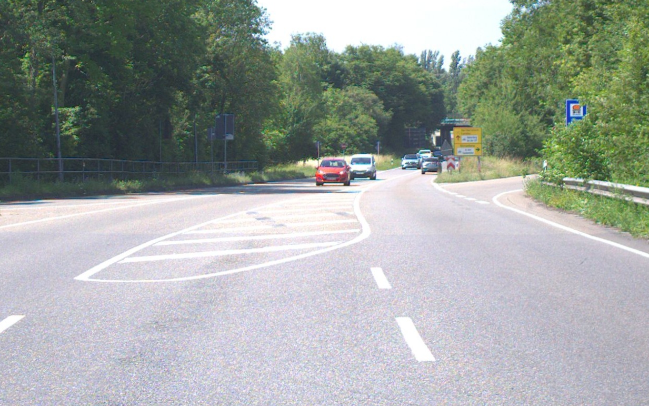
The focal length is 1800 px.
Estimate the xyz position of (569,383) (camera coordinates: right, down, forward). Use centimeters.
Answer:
(153, 111, 1132)

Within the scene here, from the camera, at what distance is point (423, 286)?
61.2 ft

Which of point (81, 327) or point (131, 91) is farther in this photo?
point (131, 91)

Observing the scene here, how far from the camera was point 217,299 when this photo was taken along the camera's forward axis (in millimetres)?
16937

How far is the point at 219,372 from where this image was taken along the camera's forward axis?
454 inches

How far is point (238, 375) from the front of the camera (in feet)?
37.7

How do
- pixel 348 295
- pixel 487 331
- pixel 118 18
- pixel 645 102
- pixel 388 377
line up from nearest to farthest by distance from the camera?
pixel 388 377 < pixel 487 331 < pixel 348 295 < pixel 645 102 < pixel 118 18

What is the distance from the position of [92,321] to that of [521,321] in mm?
3534

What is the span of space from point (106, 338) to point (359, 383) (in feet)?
9.51

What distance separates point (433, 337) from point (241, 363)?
2.13 meters

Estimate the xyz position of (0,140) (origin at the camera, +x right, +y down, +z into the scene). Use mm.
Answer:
(-11304, -2160, 62554)

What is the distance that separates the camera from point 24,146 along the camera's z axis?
212ft

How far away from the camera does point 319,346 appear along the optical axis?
1306 centimetres

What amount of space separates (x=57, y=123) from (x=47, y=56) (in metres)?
6.84

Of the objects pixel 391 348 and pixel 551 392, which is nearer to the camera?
pixel 551 392

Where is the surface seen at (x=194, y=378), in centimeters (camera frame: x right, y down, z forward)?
(-82, 110, 1138)

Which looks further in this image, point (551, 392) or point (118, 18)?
point (118, 18)

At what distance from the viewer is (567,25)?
62.6 metres

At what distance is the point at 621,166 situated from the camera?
4003cm

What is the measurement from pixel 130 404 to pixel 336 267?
36.6ft

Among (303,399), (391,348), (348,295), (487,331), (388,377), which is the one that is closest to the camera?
(303,399)

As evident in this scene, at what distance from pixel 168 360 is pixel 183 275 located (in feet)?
25.3

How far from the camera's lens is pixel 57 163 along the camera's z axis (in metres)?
67.3
